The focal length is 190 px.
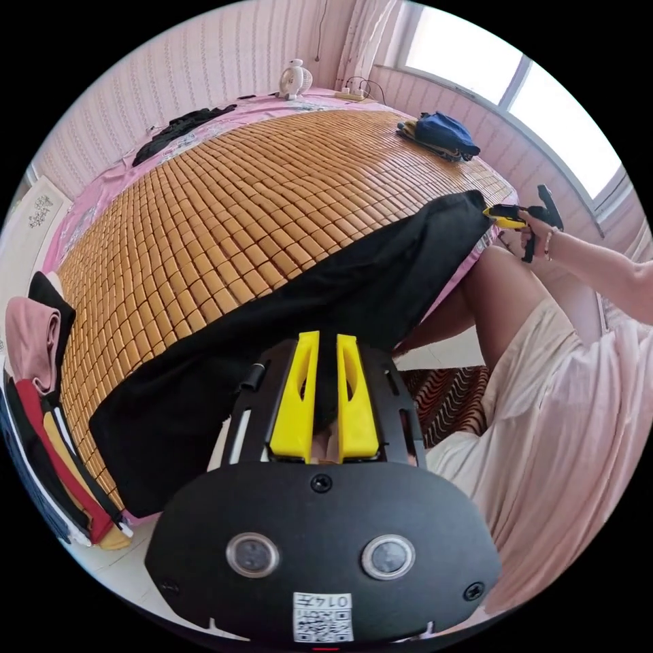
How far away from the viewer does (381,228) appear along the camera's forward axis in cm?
29.6

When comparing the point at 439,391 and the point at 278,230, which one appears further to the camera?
the point at 439,391

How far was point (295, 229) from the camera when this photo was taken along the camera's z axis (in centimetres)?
29.2

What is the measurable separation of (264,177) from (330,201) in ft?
0.578

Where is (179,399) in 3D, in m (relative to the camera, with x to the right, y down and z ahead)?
(-0.191, 0.086, 0.193)

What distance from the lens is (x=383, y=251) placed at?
276 mm

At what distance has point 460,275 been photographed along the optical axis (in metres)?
0.350

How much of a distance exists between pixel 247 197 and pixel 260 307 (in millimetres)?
269

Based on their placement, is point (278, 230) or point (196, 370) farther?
point (278, 230)

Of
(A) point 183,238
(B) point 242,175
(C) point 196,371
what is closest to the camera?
(C) point 196,371

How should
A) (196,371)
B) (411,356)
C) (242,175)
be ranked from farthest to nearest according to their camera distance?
(411,356) > (242,175) > (196,371)

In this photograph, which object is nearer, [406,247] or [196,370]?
[196,370]

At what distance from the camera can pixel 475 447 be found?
186 mm

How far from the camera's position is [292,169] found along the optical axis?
35.1cm

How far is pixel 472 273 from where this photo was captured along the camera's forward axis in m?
0.388

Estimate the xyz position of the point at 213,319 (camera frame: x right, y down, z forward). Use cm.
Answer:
(-15.9, -1.9, 23.6)

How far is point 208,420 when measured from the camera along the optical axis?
0.195m

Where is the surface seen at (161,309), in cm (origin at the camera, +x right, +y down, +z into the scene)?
(-26.3, -3.6, 23.1)

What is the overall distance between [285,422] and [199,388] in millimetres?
200

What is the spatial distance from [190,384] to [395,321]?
28.7 centimetres

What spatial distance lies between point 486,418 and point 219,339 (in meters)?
0.429

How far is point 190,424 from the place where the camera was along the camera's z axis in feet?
0.620

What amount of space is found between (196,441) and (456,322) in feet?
2.113
